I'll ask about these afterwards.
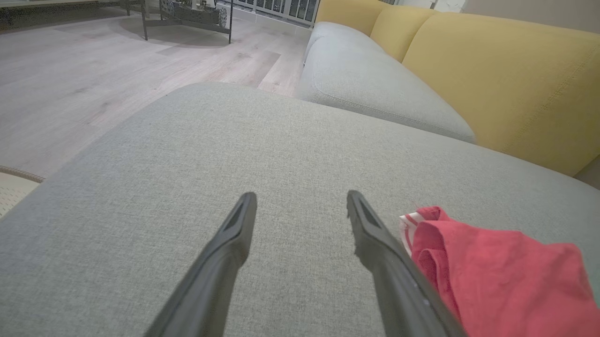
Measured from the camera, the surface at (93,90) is 40.1 inches away.
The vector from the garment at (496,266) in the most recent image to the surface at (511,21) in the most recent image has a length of 41.1 inches.
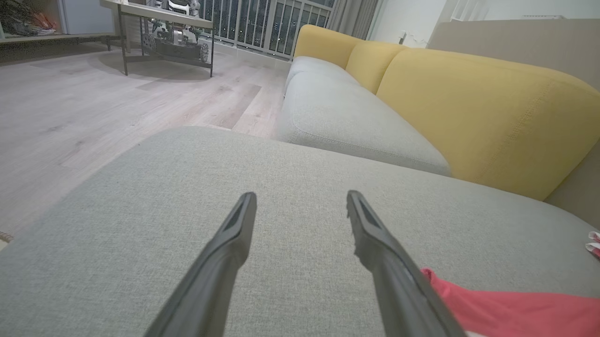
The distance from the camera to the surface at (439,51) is 42.8 inches.
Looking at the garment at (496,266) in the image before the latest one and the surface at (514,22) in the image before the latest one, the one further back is the surface at (514,22) in the image before the latest one.
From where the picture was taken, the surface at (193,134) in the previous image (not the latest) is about 11.3 inches away.
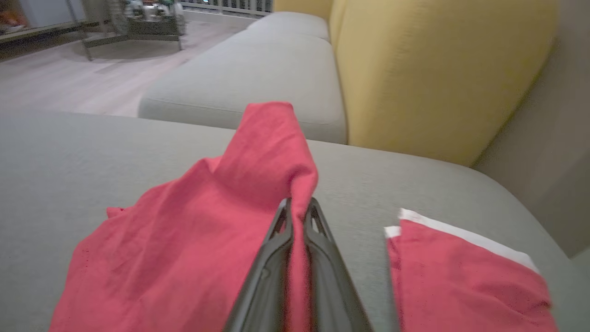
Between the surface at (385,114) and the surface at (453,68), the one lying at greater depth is the surface at (385,114).
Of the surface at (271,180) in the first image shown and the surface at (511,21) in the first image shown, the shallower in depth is the surface at (271,180) in the first image shown.
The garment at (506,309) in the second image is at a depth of 8.3 inches.
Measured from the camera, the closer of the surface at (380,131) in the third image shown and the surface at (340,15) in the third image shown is the surface at (380,131) in the third image shown.
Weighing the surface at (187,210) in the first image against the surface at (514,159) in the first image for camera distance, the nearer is the surface at (187,210) in the first image.
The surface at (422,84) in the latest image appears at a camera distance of 17.5 inches.
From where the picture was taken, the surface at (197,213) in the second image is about 9.9 inches away.
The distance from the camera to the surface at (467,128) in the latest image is 19.1 inches.
